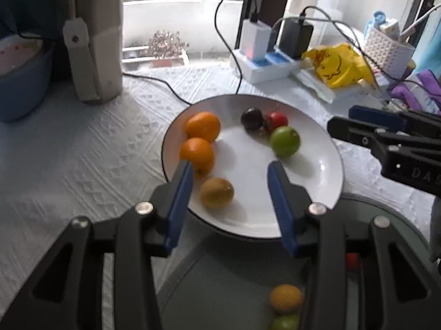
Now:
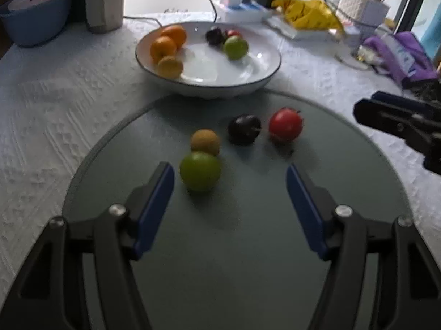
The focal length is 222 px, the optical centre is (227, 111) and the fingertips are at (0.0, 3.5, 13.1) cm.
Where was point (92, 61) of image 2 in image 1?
[96, 163]
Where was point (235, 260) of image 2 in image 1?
out of view
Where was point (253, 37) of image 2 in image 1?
[298, 119]
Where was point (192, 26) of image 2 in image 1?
[221, 103]
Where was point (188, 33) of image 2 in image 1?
[220, 118]
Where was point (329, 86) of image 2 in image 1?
[375, 168]
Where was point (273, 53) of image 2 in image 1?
[331, 152]
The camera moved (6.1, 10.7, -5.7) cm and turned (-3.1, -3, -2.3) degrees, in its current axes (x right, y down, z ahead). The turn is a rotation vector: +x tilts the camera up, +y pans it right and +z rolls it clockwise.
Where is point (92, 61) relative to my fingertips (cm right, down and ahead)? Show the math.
Match in image 1: (96, 163)
Lens distortion: too large to triangulate
Estimated depth ≈ 26.1 cm
Right of the camera ≈ -18.7 cm
Down from the camera ≈ -6.9 cm
From the fingertips = (right, down, depth) − fingertips = (-18.7, -6.9, 26.1) − (0.0, 3.5, 13.1) = (-18.7, -10.4, 13.0) cm
Between the fingers? no
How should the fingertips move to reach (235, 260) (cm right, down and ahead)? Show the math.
Match in image 1: out of view, so can't triangulate
Estimated depth ≈ 12.3 cm
Right of the camera ≈ 0.5 cm
Down from the camera ≈ 9.9 cm
From the fingertips = (right, down, depth) − fingertips = (0.5, 9.9, 12.3) − (0.0, 3.5, 13.1) = (0.5, 6.4, -0.8) cm
Between the fingers? no
